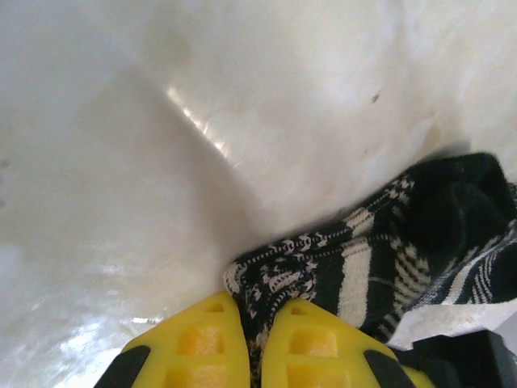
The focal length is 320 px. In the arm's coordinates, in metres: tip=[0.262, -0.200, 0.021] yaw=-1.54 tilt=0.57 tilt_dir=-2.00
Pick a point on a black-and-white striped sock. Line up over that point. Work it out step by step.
Black-and-white striped sock: pixel (388, 243)
Going straight down, the gripper lands at: (240, 288)
Gap right in the picture ~ 0.048 m
Gap up in the picture ~ 0.008 m
Picture right, in the arm's axes = (cos(yaw), sin(yaw)) = (cos(-1.54), sin(-1.54)) = (0.031, -1.000)
Picture up, in the arm's axes = (-sin(yaw), cos(yaw)) = (1.000, 0.031)
Move = gap right * picture right + gap up * picture up = 0.048 * (0.031, -1.000) + 0.008 * (1.000, 0.031) = (0.009, -0.048) m
Goal = tip + move = (0.262, -0.200) + (0.009, -0.048) = (0.271, -0.248) m
Distance to move = sqrt(0.009**2 + (-0.048)**2) = 0.049 m
Lined up already (within 0.02 m)? 0.049 >= 0.02, so no
